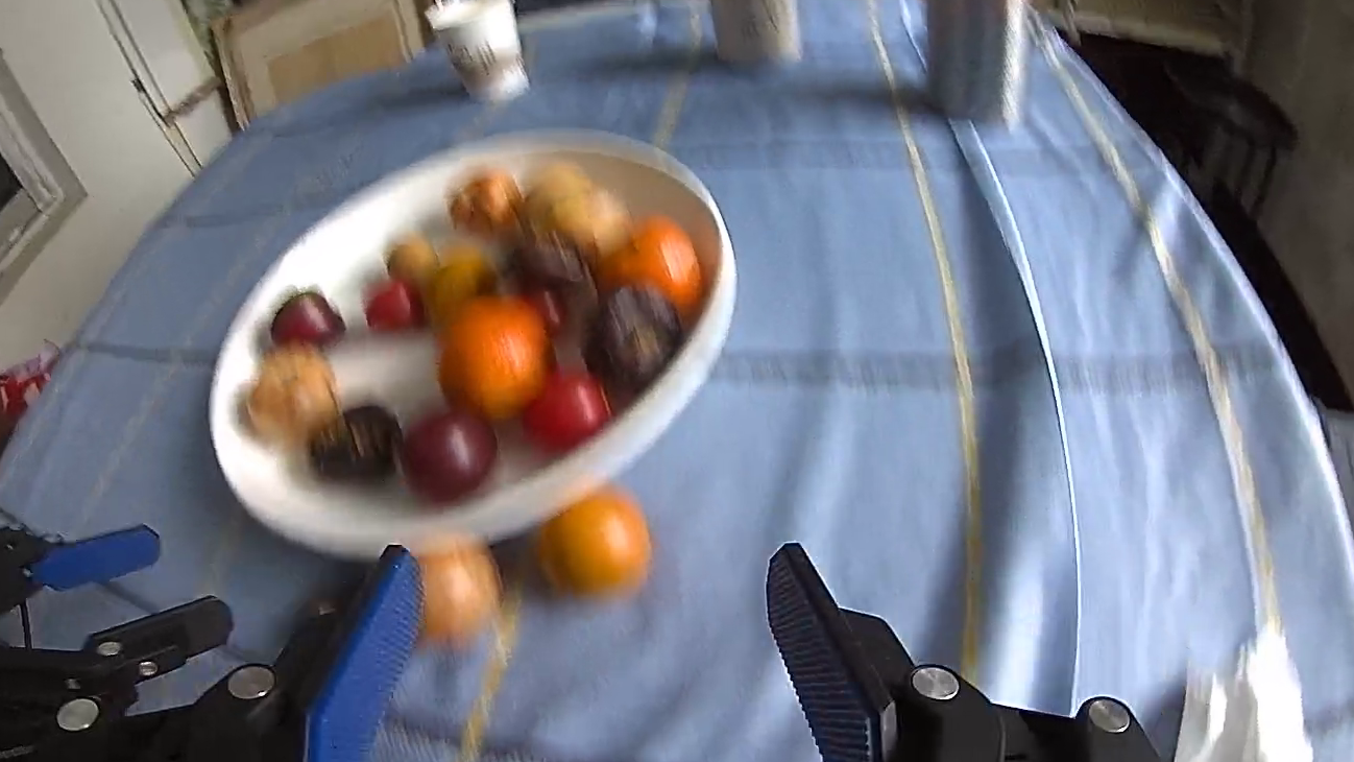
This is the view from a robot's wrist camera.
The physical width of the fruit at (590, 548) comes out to 0.03 meters.
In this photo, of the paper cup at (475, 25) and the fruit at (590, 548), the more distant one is the paper cup.
